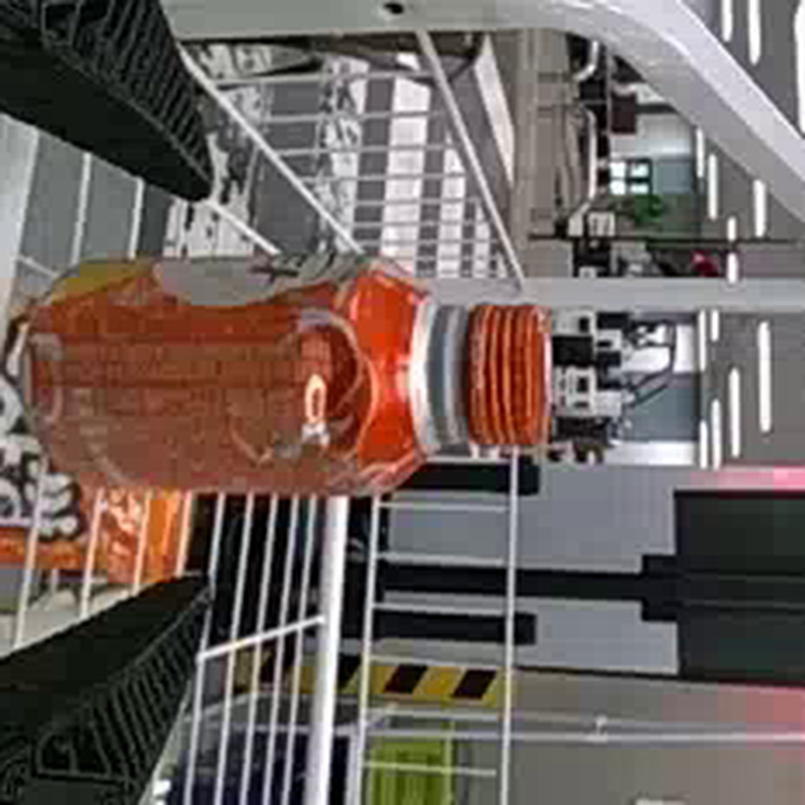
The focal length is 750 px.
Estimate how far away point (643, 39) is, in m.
0.187
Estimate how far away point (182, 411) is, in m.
0.178
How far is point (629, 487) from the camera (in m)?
1.819
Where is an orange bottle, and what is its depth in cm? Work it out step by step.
Location: (230, 376)
Edges: (26, 376), (546, 376)
Span in pixels = 546 − 26 = 520 px
Physical span ≈ 12.9 cm
Distance = focal length × physical span / span in pixels = 750 × 12.9 / 520 = 18.6 cm
